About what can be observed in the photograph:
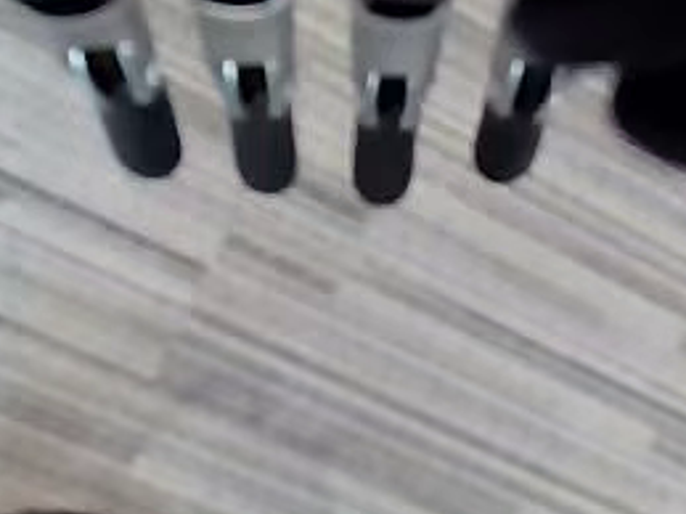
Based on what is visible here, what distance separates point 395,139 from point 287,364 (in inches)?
12.18

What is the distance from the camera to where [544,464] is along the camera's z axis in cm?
55.4

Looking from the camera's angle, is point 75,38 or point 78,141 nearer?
point 75,38

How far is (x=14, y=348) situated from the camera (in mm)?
498

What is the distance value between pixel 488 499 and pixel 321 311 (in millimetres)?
177

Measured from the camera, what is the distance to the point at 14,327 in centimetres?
50.1

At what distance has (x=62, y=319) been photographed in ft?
1.662

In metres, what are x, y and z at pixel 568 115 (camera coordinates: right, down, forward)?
(0.173, -0.108, 0.610)

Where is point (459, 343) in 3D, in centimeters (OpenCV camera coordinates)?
(8.3, 6.2, 55.6)

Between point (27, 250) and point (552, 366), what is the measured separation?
0.365 m

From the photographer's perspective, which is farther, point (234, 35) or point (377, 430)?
point (377, 430)

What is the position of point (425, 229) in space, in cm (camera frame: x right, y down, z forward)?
(5.9, -1.9, 56.7)

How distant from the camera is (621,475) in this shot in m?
0.565

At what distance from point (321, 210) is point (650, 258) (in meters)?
0.259

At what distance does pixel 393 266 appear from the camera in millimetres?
557

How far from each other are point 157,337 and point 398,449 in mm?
178

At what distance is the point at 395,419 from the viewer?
1.763 feet

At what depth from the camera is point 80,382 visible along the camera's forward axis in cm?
50.2

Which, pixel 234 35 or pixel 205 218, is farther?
pixel 205 218

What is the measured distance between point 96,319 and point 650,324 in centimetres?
39.9

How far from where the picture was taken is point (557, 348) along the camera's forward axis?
57.2 cm
